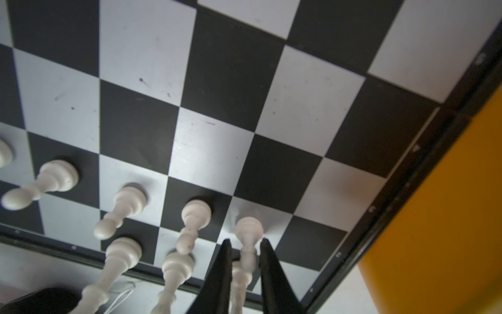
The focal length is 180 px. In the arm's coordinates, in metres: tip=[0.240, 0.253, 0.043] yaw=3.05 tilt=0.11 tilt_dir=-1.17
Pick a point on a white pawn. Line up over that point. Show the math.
White pawn: pixel (249, 226)
Where the gripper would land: (243, 231)
Error right in the image: about 0.003 m
Error up in the image: about 0.010 m
Image right, in the arm's axes = (cos(yaw), sin(yaw)) = (cos(3.05), sin(3.05)) = (-0.996, 0.091)
Image up, in the arm's axes = (-sin(yaw), cos(yaw)) = (-0.091, -0.996)
Move = error right * image right + error up * image up = 0.003 * (-0.996, 0.091) + 0.010 * (-0.091, -0.996) = (-0.004, -0.010) m
Target = tip + move = (0.240, 0.253) + (-0.004, -0.010) = (0.236, 0.243) m
Distance to move = sqrt((-0.004)^2 + (-0.010)^2) = 0.011 m
Already lined up (within 0.02 m)? 0.011 < 0.02, so yes
